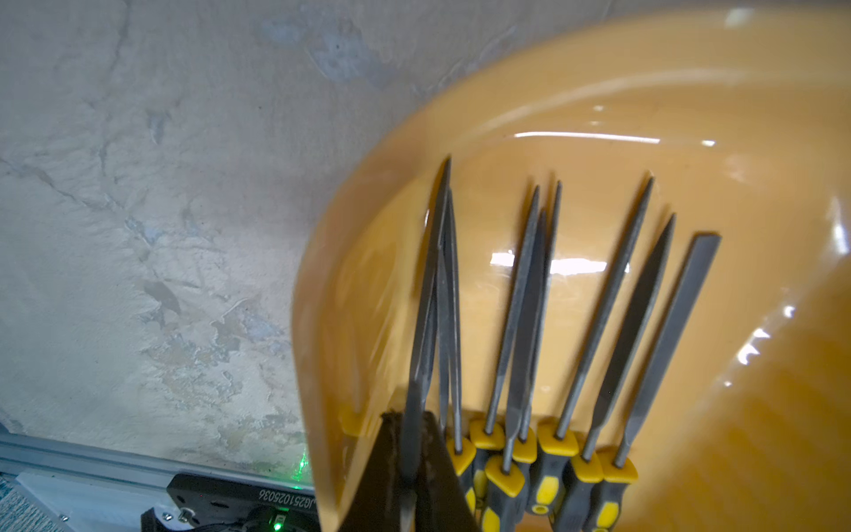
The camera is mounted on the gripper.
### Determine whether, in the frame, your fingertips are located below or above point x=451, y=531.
above

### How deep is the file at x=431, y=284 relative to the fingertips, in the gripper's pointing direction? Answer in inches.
roughly 1.3 inches

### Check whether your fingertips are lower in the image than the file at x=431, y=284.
yes

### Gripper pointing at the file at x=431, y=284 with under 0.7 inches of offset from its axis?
no

